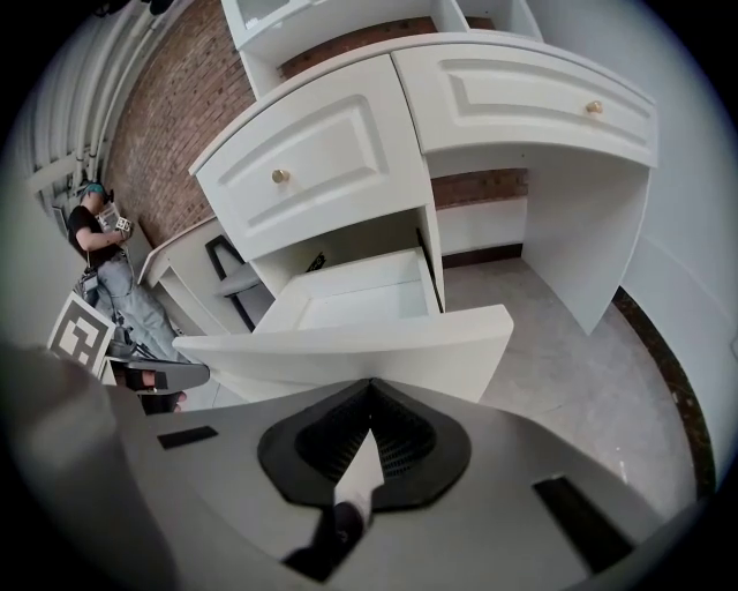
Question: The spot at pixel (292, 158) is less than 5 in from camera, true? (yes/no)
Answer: No

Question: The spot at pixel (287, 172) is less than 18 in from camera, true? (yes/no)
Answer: Yes

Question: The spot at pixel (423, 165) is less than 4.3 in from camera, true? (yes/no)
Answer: No

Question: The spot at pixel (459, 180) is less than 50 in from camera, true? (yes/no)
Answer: Yes

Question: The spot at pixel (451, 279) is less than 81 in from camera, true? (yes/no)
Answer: Yes

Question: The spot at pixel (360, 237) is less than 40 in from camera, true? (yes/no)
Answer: Yes

